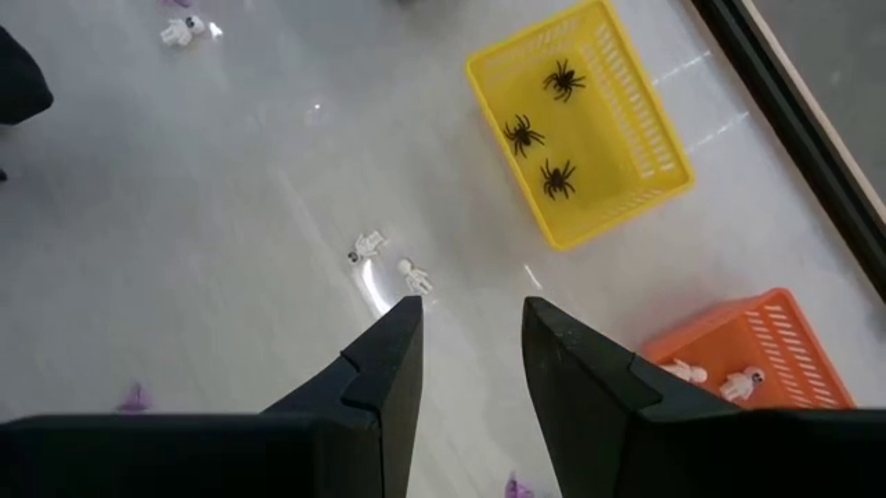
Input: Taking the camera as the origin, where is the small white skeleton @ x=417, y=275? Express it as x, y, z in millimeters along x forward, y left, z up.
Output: [372, 18, -23]
